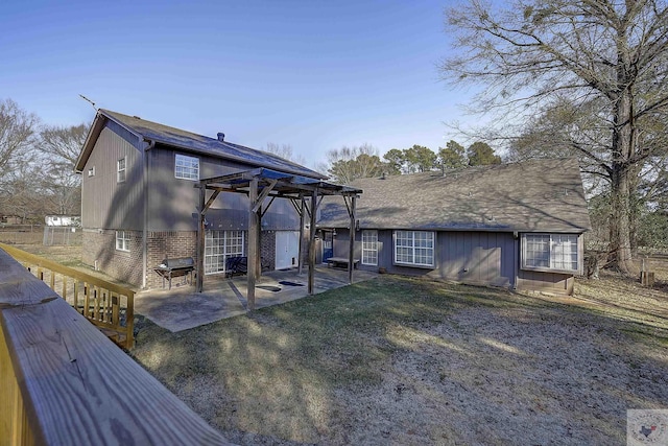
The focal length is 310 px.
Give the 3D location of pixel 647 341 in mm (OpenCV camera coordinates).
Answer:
(6388, 2402, 6250)

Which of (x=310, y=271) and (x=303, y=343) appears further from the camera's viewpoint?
(x=310, y=271)

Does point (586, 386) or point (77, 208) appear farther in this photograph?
point (77, 208)

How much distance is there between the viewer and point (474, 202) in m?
13.2

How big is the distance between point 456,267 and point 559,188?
515cm

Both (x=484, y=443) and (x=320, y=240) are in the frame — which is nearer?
(x=484, y=443)

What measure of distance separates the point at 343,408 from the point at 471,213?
10.5 m

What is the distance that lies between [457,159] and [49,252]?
35976 millimetres

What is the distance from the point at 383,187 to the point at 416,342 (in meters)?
12.5

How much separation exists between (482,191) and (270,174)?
10.2 meters

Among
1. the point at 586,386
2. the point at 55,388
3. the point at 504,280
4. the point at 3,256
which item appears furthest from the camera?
the point at 504,280

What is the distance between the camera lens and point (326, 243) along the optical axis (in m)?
16.5

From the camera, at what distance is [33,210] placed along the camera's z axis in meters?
31.2

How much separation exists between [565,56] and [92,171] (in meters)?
21.0

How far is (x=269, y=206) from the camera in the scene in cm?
1312

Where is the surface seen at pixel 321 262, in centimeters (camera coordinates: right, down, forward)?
(-63, 210, 1623)

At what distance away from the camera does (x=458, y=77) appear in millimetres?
14508

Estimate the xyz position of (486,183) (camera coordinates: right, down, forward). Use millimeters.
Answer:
(7131, -1850, 14312)

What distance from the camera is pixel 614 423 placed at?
12.2 ft

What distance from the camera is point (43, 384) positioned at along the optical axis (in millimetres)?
666

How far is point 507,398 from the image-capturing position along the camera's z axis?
419 cm

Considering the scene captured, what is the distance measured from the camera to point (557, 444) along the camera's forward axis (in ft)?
11.0

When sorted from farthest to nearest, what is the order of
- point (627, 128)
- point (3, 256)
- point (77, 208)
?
point (77, 208) → point (627, 128) → point (3, 256)
